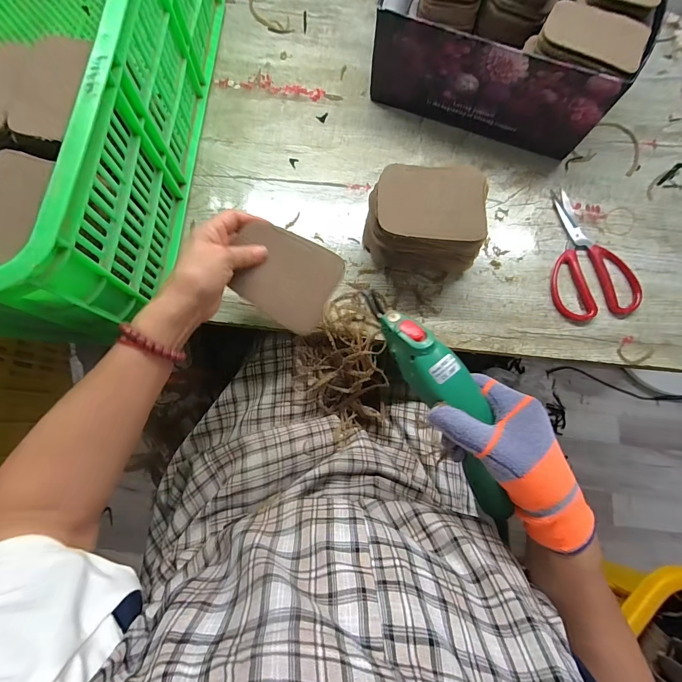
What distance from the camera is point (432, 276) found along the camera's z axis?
466 millimetres

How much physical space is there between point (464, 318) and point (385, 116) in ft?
1.096

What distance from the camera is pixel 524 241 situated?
0.482 metres

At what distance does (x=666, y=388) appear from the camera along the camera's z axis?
3.156ft

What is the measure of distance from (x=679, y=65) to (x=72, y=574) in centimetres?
98.4

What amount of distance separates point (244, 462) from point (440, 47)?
0.557m

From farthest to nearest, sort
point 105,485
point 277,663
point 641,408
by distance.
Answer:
1. point 641,408
2. point 105,485
3. point 277,663

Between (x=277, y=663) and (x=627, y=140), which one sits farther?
(x=627, y=140)

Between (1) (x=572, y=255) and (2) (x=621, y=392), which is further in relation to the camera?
(2) (x=621, y=392)

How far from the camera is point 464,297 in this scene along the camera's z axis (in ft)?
1.507

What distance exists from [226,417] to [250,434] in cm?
4.9

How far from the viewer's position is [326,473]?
0.395 m

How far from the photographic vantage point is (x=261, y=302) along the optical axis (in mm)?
375

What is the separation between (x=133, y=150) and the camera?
1.170 ft

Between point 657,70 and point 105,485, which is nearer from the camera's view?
point 105,485

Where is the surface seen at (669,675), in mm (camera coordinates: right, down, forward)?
(436, 445, 463)

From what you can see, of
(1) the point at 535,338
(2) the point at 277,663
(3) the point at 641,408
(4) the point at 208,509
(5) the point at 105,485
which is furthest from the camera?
(3) the point at 641,408

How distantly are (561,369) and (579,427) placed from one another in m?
0.165

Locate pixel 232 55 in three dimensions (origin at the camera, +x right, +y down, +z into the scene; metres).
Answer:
(-0.172, -0.450, 0.549)

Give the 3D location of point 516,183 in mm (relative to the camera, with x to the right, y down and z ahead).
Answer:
(256, -231, 509)

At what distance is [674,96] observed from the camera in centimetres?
55.2

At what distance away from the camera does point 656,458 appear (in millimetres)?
987

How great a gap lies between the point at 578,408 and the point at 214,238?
1.068m
